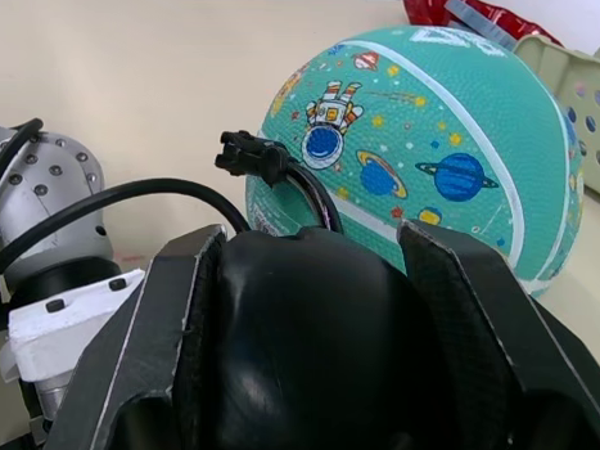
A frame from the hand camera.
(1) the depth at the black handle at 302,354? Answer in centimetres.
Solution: 6.9 cm from the camera.
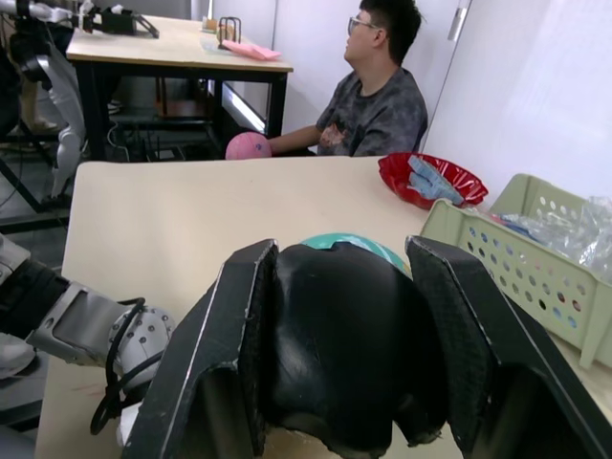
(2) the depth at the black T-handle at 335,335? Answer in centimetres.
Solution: 7.1 cm from the camera.
